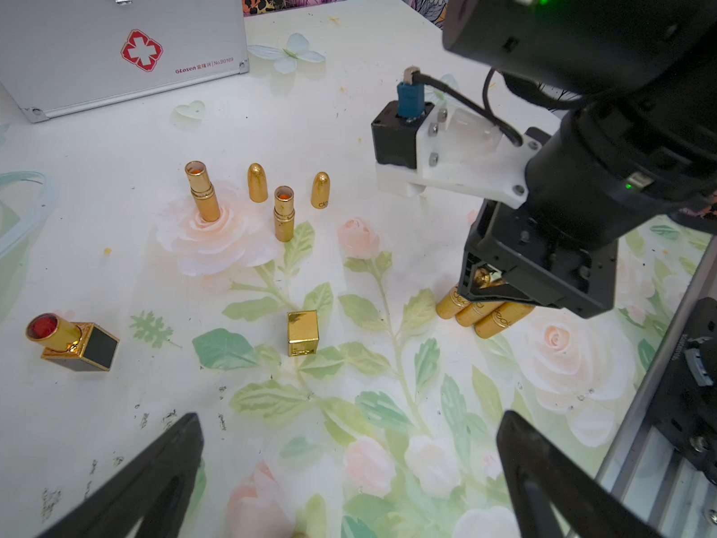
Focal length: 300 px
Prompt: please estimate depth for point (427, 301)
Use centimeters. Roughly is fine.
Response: 30 centimeters.

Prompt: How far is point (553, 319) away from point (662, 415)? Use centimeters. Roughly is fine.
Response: 11 centimeters.

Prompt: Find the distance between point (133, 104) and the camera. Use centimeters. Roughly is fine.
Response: 35 centimeters.

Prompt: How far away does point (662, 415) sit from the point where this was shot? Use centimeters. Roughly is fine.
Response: 29 centimeters.

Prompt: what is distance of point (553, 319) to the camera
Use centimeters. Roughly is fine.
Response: 32 centimeters.

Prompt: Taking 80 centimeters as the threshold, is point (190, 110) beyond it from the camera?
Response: No.

